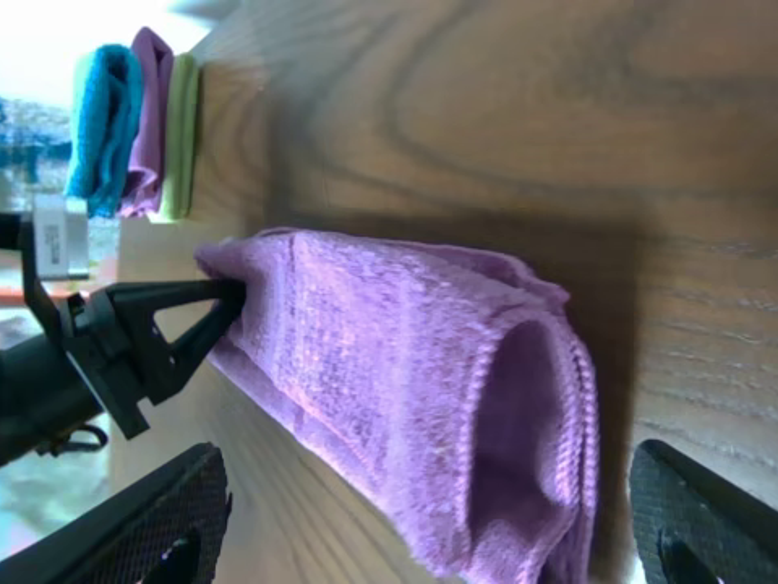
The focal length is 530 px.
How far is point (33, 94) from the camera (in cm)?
91.1
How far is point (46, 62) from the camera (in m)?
0.861
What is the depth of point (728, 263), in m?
0.116
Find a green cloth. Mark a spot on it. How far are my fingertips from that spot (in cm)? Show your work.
Where the fingertips would meet: at (420, 482), depth ≈ 9.5 cm
Green cloth: at (183, 98), depth ≈ 46.8 cm
Forward = object depth - fingertip depth = 46.8 - 9.5 = 37.3 cm
Right of the fingertips ≈ -21.2 cm
Down from the fingertips ≈ -20.6 cm
Straight-line distance = √(forward² + right² + down²) = √(37.3² + (-21.2)² + (-20.6)²) = 47.6 cm
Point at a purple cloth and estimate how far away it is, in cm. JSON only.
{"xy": [154, 54], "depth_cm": 46.4}
